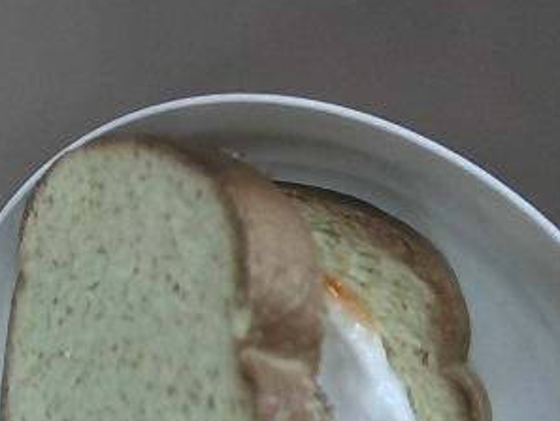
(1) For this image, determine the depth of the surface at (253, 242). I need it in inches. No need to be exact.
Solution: 6 in
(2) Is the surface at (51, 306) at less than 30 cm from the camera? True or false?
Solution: true
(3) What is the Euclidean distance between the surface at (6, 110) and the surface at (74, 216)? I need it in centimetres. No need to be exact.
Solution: 9 cm
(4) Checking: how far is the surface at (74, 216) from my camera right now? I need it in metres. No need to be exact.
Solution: 0.19 m
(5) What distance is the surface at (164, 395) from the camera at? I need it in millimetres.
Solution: 171 mm
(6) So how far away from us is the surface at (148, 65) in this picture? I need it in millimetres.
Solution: 247 mm
